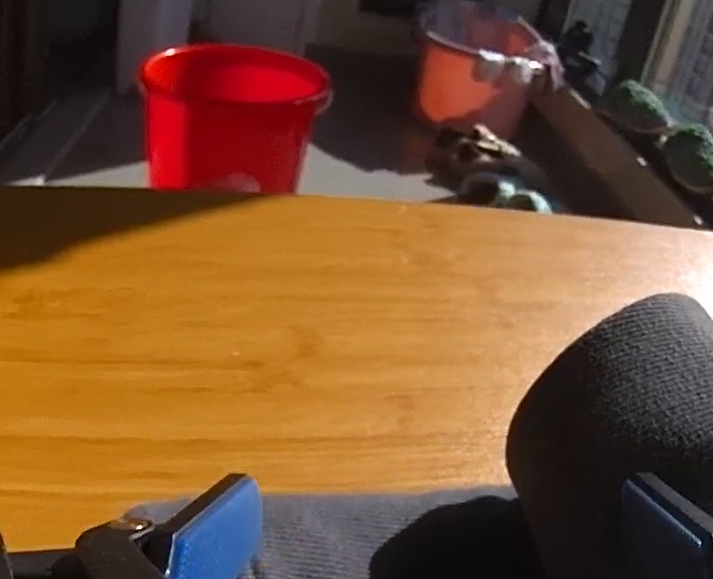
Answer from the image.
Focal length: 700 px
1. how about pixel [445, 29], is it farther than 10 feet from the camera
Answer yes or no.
No
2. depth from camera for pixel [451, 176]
Depth: 5.7 feet.
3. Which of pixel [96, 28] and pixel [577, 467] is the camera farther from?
Looks like pixel [96, 28].
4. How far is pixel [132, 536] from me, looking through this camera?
Roughly 0.3 feet.
